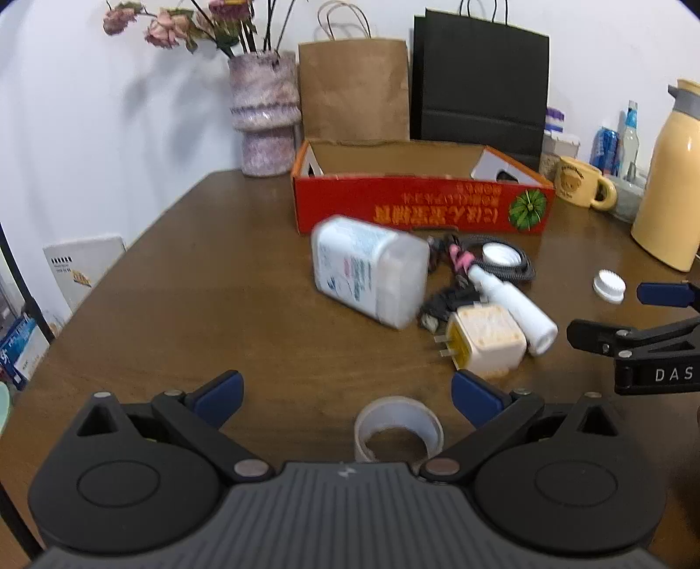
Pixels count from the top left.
Horizontal move in the image needed to bring the cream plug adapter to the ribbed white cap at <609, 286>: right.
Vertical direction of the cream plug adapter from the flower vase in the frame: down
The side of the image the large white plastic bottle at <368, 272> must move toward to reach the ribbed white cap at <609, 286> is the right.
